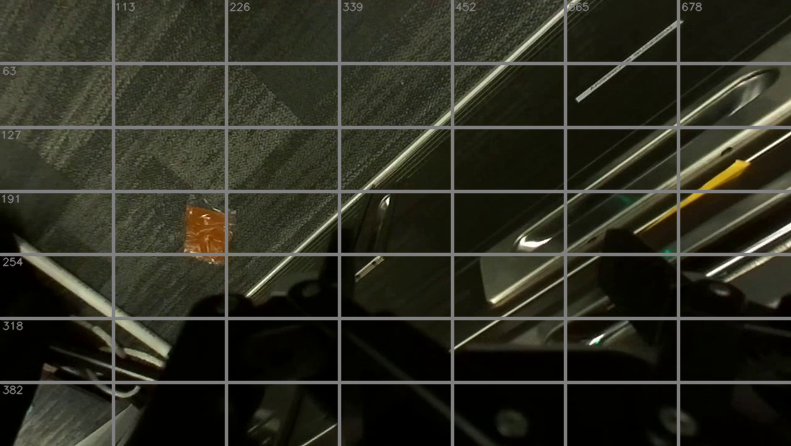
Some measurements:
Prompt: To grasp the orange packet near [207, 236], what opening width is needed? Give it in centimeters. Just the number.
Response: 11.4

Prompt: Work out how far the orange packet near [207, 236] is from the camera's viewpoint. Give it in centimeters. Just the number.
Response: 115.7

